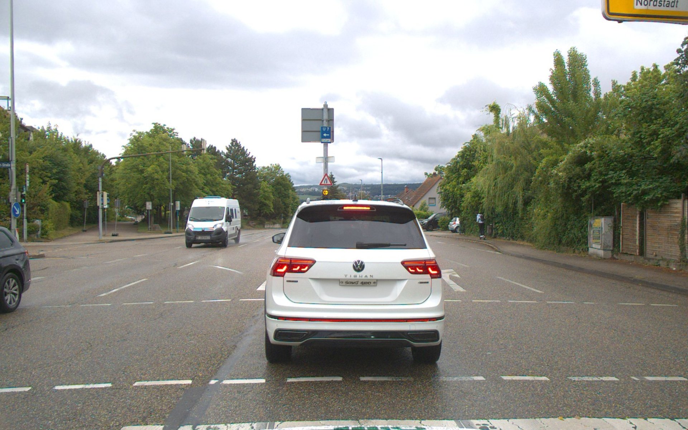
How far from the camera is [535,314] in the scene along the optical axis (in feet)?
30.4

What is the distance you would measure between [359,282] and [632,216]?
663 inches

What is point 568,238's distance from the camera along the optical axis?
2381 cm

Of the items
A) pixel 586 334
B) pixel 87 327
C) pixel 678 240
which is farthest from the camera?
pixel 678 240

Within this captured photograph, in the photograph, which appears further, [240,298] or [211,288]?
[211,288]

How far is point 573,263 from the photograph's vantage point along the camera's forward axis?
18.7m

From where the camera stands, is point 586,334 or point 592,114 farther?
point 592,114

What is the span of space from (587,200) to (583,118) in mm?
4652

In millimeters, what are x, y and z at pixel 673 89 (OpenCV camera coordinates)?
(9553, -3429, 17042)

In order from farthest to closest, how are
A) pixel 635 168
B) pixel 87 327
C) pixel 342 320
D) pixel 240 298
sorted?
1. pixel 635 168
2. pixel 240 298
3. pixel 87 327
4. pixel 342 320

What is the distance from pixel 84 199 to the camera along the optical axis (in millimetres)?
58970

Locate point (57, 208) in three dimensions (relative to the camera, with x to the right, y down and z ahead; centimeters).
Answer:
(-2202, -24, 4355)

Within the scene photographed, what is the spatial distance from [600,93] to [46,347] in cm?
2249

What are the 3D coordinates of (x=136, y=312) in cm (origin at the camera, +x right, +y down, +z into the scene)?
(-350, 158, 951)

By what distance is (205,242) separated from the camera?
2992cm

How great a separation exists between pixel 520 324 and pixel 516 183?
25.2 metres

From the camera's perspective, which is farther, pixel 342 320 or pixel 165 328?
pixel 165 328

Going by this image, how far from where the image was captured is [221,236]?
2957 cm

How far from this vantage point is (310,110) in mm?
35584

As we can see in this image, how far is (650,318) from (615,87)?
15584mm

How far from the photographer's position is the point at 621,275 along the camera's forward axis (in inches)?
620

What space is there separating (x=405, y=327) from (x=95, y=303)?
729cm

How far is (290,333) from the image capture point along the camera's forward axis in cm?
523
